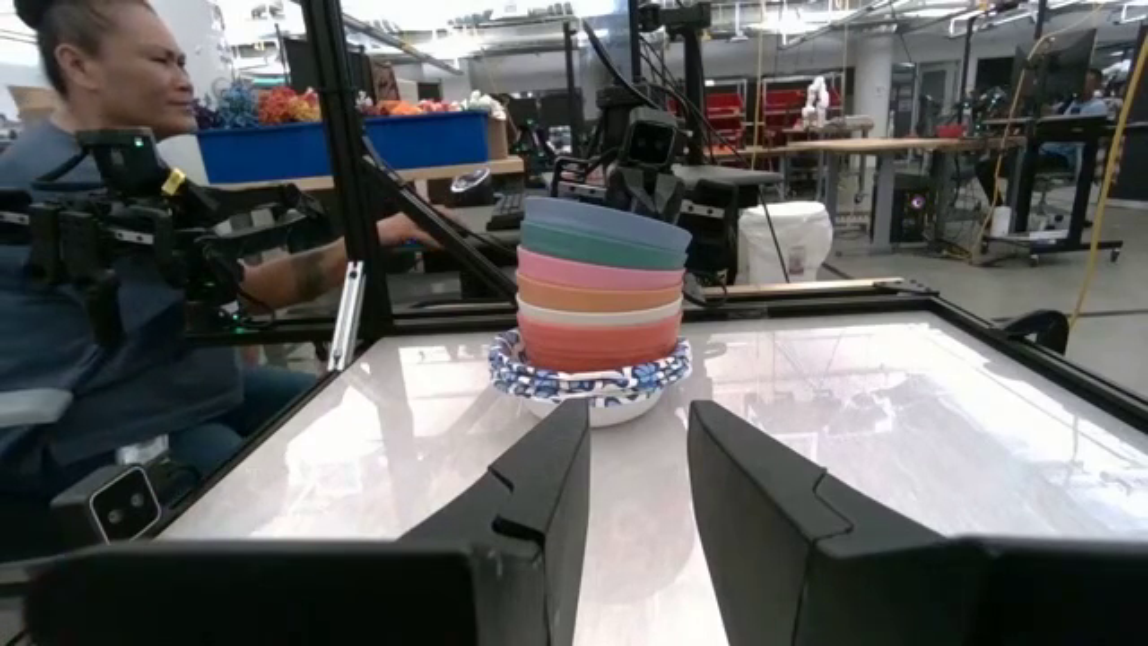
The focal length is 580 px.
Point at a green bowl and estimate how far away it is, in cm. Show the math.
Pixel: (564, 243)
Endpoints: (522, 234), (680, 268)
Size in pixels = √((680 - 522)² + (268 - 234)²) = 162 px
Real size ≈ 14.1 cm
Distance = focal length · real size / size in pixels = 580 · 14.1 / 162 = 50.5 cm
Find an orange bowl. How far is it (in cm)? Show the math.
Pixel: (556, 296)
Endpoints: (519, 289), (671, 301)
Size in pixels = √((671 - 519)² + (301 - 289)²) = 152 px
Real size ≈ 13.5 cm
Distance = focal length · real size / size in pixels = 580 · 13.5 / 152 = 51.5 cm
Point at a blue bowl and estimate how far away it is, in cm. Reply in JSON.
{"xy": [616, 225], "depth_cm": 47.7}
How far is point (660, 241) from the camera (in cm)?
49.3
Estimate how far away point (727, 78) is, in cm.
490.7
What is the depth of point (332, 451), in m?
0.528
